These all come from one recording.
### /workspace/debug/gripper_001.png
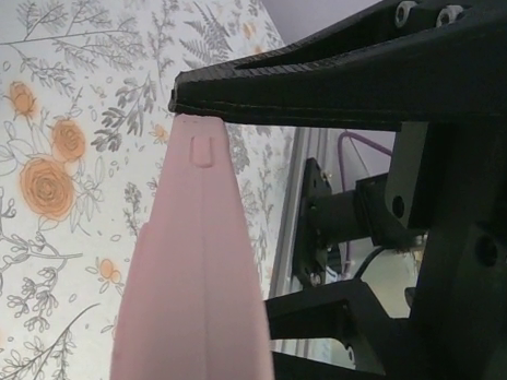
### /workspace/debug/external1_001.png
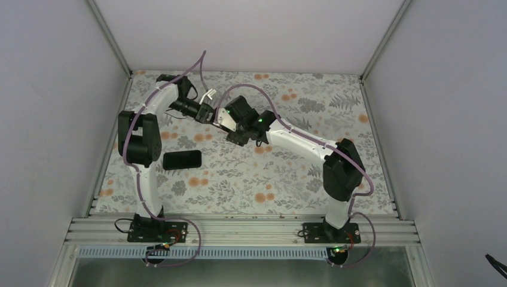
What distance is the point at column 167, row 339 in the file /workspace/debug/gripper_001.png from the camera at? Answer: roughly 2.4 inches
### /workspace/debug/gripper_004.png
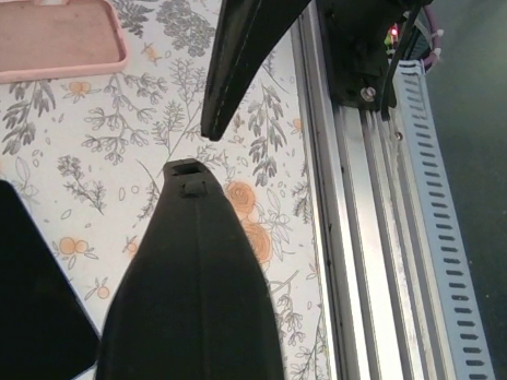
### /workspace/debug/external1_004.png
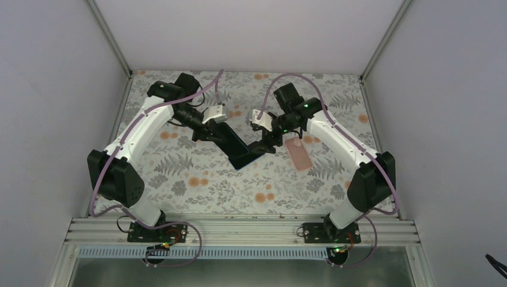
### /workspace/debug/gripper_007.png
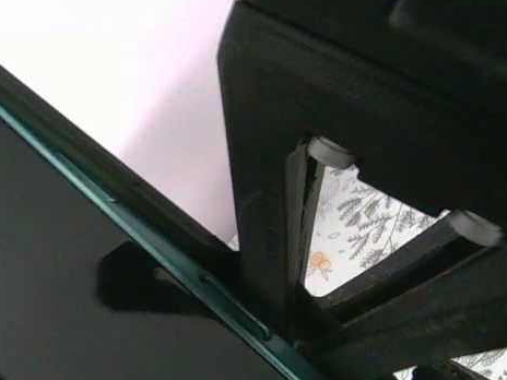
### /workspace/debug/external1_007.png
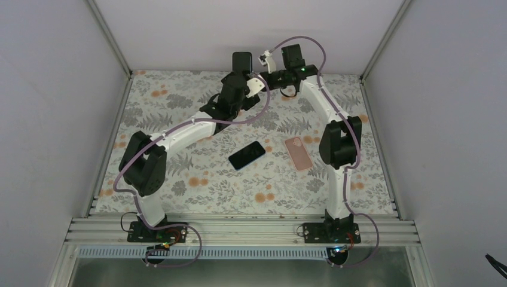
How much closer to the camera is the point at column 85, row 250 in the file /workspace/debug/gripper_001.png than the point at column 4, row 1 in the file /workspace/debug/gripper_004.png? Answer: 3.5 inches
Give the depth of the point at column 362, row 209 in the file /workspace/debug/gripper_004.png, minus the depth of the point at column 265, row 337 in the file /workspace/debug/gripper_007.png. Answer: 13.5 inches
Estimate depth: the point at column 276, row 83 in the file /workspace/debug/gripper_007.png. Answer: roughly 2.5 inches
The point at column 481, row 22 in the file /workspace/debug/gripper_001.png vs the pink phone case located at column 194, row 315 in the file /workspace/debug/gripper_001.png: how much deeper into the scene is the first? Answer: roughly 1.3 inches
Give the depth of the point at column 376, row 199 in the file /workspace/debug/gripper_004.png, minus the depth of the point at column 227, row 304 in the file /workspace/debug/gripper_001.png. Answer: 15.3 inches
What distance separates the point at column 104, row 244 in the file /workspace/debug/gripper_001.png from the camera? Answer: roughly 11.9 inches
